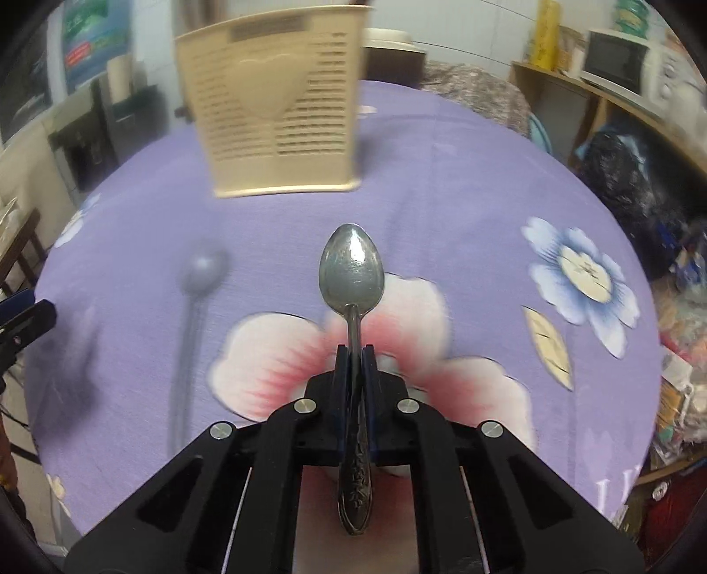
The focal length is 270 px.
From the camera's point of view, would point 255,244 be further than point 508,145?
No

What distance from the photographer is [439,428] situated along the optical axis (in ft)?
0.21

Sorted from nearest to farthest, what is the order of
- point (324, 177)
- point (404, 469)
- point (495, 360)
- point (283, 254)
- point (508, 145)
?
point (404, 469), point (495, 360), point (283, 254), point (324, 177), point (508, 145)

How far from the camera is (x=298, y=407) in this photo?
7.6 cm

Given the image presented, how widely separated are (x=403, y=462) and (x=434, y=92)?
852 mm

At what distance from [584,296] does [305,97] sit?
0.26 metres

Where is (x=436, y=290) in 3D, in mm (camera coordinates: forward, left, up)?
(158, -49, -3)

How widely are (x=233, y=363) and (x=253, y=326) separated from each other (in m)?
0.02

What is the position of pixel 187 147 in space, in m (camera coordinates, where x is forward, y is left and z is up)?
(0.314, 0.252, 0.208)

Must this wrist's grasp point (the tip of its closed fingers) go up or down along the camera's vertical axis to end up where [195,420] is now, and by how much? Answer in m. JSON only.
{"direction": "down", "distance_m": 0.029}

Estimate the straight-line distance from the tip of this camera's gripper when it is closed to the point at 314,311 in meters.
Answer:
0.04

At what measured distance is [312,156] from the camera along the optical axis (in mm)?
198

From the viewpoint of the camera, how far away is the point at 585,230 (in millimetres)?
211

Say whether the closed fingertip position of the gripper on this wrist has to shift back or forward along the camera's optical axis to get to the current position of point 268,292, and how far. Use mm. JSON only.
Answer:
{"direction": "forward", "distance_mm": 25}

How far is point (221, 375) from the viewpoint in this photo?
12.1 cm

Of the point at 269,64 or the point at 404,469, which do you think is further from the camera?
the point at 269,64

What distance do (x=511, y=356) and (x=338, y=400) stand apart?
0.343ft

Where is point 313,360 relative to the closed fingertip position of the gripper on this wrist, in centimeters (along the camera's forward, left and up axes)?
(0.0, 2.1, 0.0)

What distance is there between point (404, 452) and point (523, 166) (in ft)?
1.22

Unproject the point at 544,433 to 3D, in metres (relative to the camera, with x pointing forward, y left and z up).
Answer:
(0.100, -0.099, -0.078)

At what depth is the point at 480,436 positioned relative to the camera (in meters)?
0.06

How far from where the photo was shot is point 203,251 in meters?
0.17

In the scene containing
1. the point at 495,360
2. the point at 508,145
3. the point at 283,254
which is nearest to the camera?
the point at 495,360

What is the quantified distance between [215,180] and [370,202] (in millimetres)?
140

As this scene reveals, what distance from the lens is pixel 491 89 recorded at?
56.3cm

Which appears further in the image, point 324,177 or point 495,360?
point 324,177

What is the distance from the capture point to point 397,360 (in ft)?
0.43
